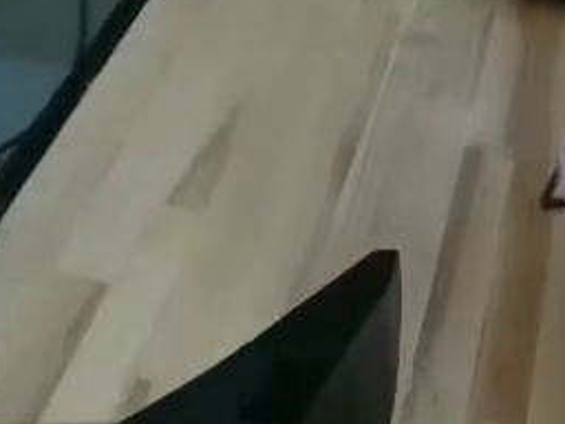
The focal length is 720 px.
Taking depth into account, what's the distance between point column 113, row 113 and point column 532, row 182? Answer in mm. 354
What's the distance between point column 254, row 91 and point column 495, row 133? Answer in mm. 214
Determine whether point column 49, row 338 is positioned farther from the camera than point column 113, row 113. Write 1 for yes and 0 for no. 0
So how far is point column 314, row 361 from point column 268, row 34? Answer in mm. 629
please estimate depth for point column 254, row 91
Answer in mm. 643
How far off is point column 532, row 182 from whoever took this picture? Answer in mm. 586
